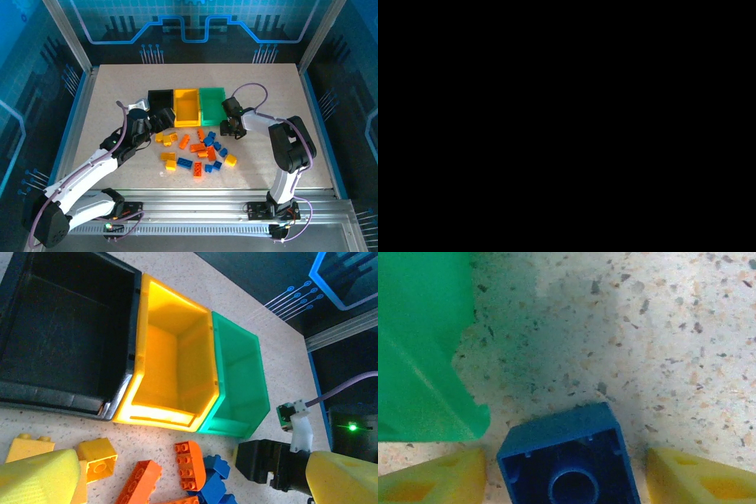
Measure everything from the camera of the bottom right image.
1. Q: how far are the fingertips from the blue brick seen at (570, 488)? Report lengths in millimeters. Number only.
16
